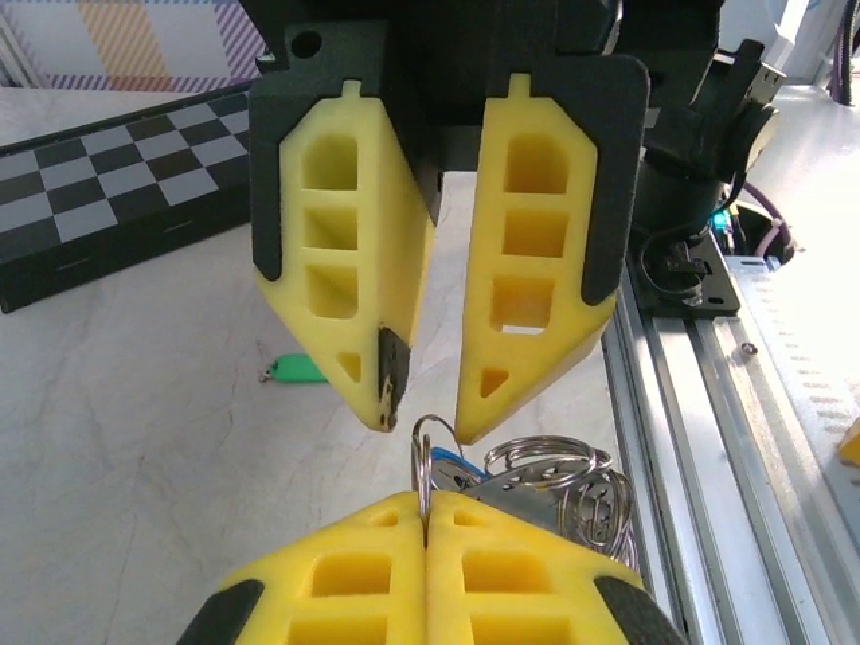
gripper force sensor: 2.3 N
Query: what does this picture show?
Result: two robot grippers with yellow fingers meet over a pale tabletop, with metal rings and keys or tags bunched up near their tips.
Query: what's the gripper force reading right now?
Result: 2.3 N
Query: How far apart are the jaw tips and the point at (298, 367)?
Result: 26.6 cm
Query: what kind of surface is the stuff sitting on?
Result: a pale, marble-look tabletop
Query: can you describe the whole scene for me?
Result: a gripper with yellow fingers reaches in from the bottom with a metal ring at its closed tips, while another one hangs open just above it. a pile of metal rings and flat metal pieces sits behind them, and a small green tag lies on the pale surface to the left. there's a black and grey checkered board at the back left and metal rails along the right.
